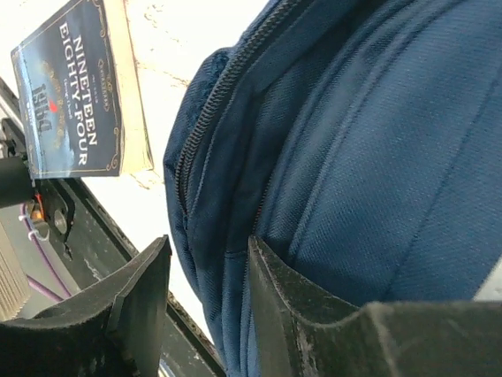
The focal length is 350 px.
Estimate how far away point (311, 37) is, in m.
0.118
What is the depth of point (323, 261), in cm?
11.5
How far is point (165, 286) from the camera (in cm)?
11.8
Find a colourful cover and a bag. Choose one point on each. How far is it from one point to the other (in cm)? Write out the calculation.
Colourful cover: pixel (69, 99), depth ≈ 31.3 cm
Bag: pixel (338, 136), depth ≈ 10.9 cm
Offset in the image plane ≈ 18.9 cm
Depth offset = 31.3 − 10.9 = 20.4 cm
Straight-line distance = √(offset in the image plane² + depth offset²) = √(18.9² + 20.4²) = 27.8 cm
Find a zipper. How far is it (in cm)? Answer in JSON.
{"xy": [235, 68], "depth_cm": 12.5}
